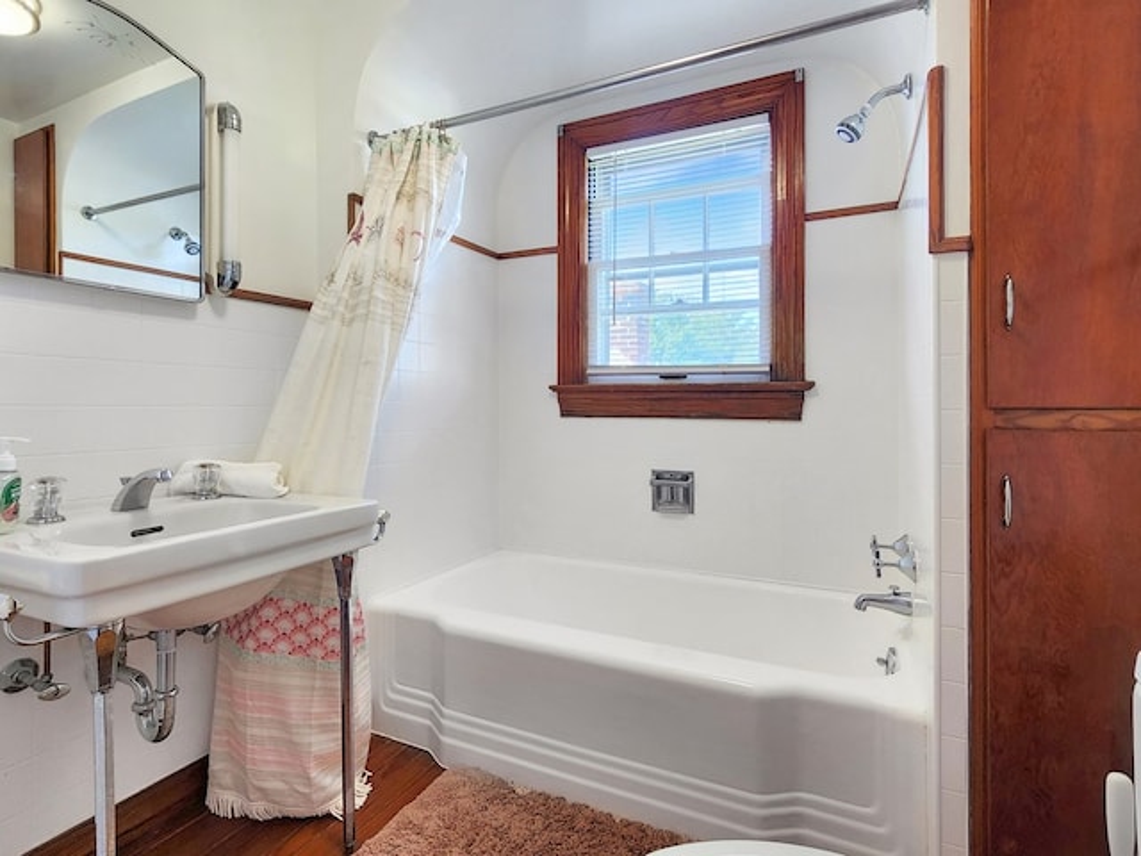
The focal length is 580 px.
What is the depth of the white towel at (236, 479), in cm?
146.7
